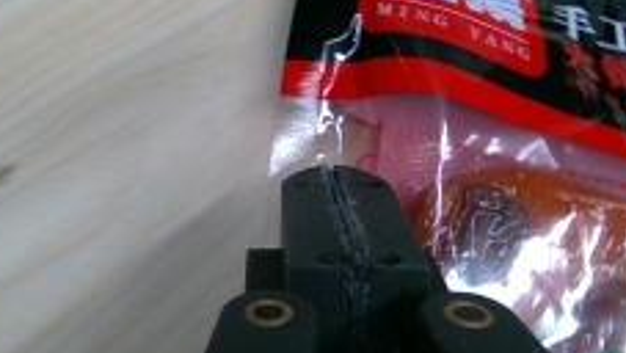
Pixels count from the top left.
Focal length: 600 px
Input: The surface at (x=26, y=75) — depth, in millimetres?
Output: 129 mm
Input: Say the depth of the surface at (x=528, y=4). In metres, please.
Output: 0.137 m
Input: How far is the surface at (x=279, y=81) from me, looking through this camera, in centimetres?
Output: 13.6 cm
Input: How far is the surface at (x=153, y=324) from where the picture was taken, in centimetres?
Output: 11.6 cm
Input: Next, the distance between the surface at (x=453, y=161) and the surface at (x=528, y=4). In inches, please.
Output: 2.0 in
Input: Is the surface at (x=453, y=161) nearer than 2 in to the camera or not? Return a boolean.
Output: False
